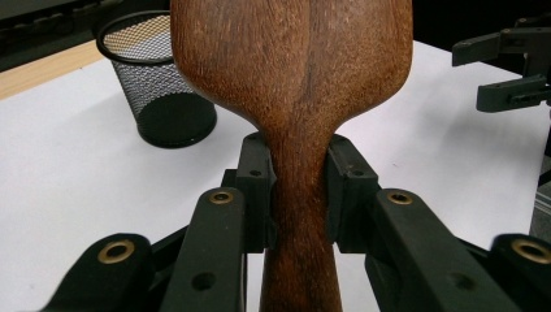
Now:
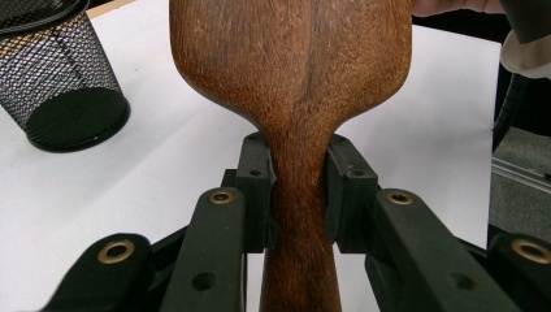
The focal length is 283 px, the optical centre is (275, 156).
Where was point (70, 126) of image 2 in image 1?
[176, 129]
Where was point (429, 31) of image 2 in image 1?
[487, 68]
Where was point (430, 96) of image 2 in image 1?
[483, 135]
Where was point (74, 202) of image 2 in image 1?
[178, 192]
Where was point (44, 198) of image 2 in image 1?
[155, 186]
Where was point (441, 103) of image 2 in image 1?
[492, 143]
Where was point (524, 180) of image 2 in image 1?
out of view
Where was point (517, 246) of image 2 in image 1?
on the gripper
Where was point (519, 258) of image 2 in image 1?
on the gripper
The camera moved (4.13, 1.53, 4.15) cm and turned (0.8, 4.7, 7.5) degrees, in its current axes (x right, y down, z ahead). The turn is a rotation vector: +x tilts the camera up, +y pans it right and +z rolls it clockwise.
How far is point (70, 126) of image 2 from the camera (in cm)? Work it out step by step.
Match in image 1: (176, 129)
Lens distortion: small
Corrected for the turn = (176, 129) rotated by (-0.8, -4.7, -7.5) degrees = (147, 147)
Shift in x = 147 - 70 = 77 px
Pixels from centre = 147 - 275 = -128 px
Depth = (focal length × move right - pixels from centre × move ahead) / shift = (283 × 4.13 - (-128) × 4.15) / 77 = (1168.79 - (-531.2)) / 77 = 1699.99 / 77 = 22.1 cm
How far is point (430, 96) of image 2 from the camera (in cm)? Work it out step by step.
Match in image 1: (483, 135)
Lens distortion: small
Corrected for the turn = (483, 135) rotated by (-0.8, -4.7, -7.5) degrees = (445, 116)
Shift in y = 116 - 96 = 20 px
Pixels from centre = 116 - 156 = -40 px
Depth = (focal length × move down - pixels from centre × move ahead) / shift = (283 × 1.53 - (-40) × 4.15) / 20 = (432.99 - (-166)) / 20 = 598.99 / 20 = 29.9 cm
